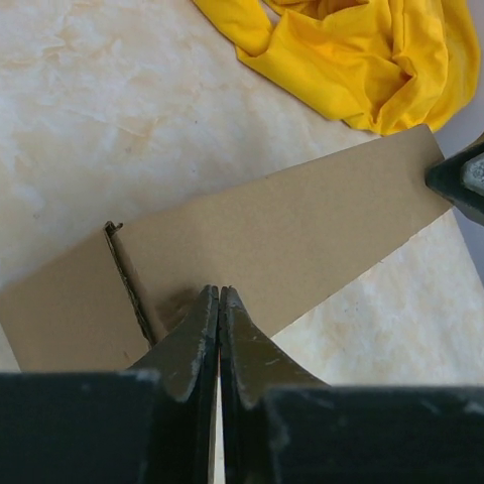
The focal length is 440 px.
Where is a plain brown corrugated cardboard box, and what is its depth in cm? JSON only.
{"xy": [280, 237], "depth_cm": 18.4}
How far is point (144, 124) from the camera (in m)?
0.389
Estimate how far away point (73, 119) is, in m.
0.348
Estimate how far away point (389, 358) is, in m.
0.510
